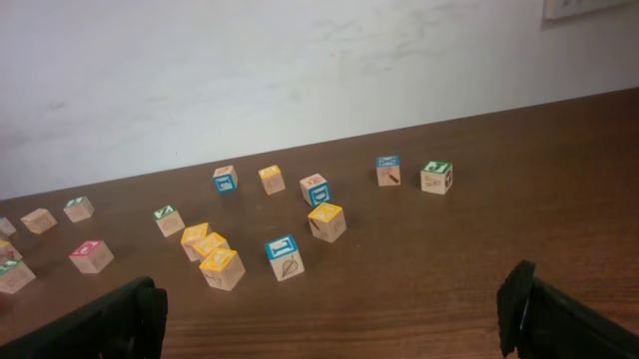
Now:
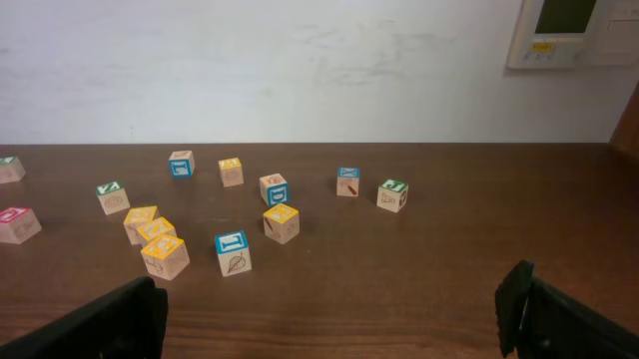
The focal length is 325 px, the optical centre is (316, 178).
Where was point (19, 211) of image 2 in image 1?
[93, 244]
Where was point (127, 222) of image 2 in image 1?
[184, 241]
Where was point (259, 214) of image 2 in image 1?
[304, 217]
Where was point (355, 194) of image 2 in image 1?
[398, 182]
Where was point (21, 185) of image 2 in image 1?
[92, 221]
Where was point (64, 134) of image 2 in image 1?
[120, 169]
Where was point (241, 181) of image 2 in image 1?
[282, 187]
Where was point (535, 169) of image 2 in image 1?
[596, 123]
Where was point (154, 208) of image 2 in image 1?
[206, 225]
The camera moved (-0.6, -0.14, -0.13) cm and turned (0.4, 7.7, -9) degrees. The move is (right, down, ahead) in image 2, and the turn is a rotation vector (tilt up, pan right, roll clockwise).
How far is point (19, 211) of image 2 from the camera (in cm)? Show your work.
Same point in image 1: (93, 244)
Lens distortion: small
Without the rotation = (93, 244) rotated by (-0.4, -7.7, 9) degrees = (12, 211)
Shift in x = 12 - 19 = -7 px, too small to triangulate
Depth ≈ 37.8 cm
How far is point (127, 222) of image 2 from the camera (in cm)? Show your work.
Same point in image 1: (184, 241)
Lens distortion: small
Without the rotation = (184, 241) rotated by (-0.4, -7.7, 9) degrees = (120, 221)
Shift in x = 120 - 127 = -7 px, too small to triangulate
Depth ≈ 36.0 cm
